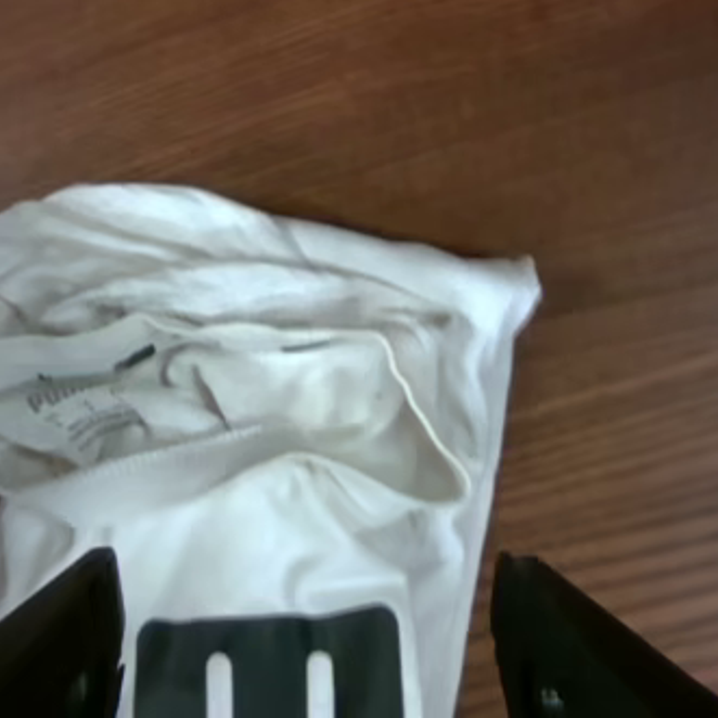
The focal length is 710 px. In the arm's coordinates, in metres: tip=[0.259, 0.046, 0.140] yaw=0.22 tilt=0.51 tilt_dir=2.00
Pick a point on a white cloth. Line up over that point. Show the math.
White cloth: at (235, 363)
Where the gripper would land: (369, 472)
Offset right in the picture ≈ -0.041 m
Offset up in the picture ≈ 0.032 m
Picture right, in the arm's axes = (cos(yaw), sin(yaw)) = (cos(0.22), sin(0.22)) = (0.976, 0.218)
Picture up, in the arm's axes = (-sin(yaw), cos(yaw)) = (-0.218, 0.976)
Move = offset right × picture right + offset up × picture up = -0.041 × (0.976, 0.218) + 0.032 × (-0.218, 0.976) = (-0.047, 0.022) m
New position = tip + move = (0.259, 0.046) + (-0.047, 0.022) = (0.212, 0.068) m
Length of the move = √((-0.047)² + 0.022²) = 0.052 m
Lined up already (within 0.02 m)? 0.052 ≥ 0.02, so no
